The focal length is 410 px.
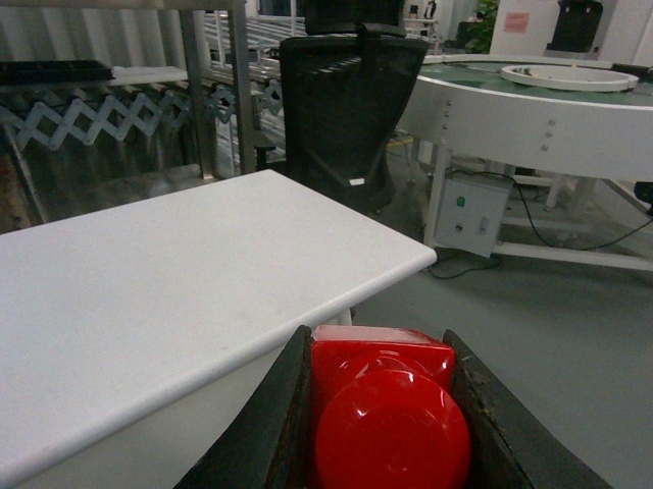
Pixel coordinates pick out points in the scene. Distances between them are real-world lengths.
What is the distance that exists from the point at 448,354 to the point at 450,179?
1.75 meters

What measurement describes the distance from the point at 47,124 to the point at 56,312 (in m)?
1.30

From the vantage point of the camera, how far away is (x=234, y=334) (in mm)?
486

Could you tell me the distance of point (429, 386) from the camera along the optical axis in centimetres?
7.3

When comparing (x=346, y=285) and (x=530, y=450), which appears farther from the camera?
(x=346, y=285)

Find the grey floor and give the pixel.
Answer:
(532, 335)

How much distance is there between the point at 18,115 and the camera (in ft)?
4.58

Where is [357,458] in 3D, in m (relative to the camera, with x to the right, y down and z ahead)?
(0.004, 0.034, 0.068)

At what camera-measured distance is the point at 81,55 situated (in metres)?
1.95

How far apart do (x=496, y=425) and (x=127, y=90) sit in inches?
75.13

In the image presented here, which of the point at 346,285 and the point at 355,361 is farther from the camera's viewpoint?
the point at 346,285

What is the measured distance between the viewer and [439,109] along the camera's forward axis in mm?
1655

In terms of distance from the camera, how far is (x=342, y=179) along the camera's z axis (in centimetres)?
144.1

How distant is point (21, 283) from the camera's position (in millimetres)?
566

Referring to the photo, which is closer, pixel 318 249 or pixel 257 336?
pixel 257 336

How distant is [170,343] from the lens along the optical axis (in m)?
0.47

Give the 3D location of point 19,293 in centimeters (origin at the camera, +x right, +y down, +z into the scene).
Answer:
(-41.9, 5.3, 54.8)

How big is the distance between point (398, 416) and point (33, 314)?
589 millimetres
